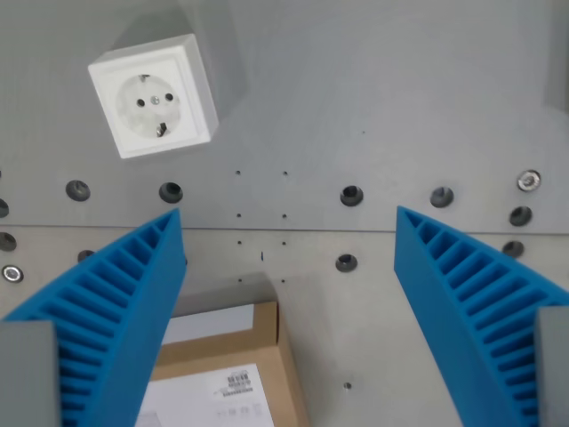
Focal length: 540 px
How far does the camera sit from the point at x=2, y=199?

420 mm

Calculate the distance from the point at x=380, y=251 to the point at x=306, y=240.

62 mm

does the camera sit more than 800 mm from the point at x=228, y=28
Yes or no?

No

